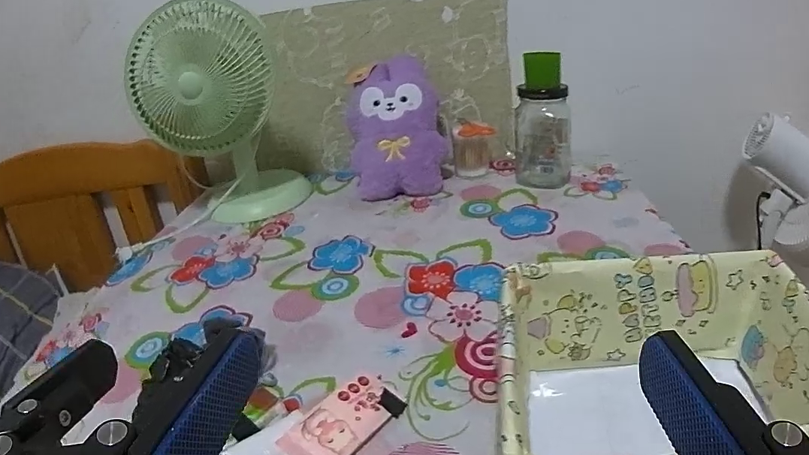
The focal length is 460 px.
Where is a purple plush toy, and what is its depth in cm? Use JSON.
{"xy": [399, 150], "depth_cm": 63.8}
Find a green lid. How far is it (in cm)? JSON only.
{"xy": [541, 65], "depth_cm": 59.5}
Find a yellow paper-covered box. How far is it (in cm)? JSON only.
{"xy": [745, 309], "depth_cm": 27.8}
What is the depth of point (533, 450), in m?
0.255
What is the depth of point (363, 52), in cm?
71.5
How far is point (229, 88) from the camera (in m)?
0.520
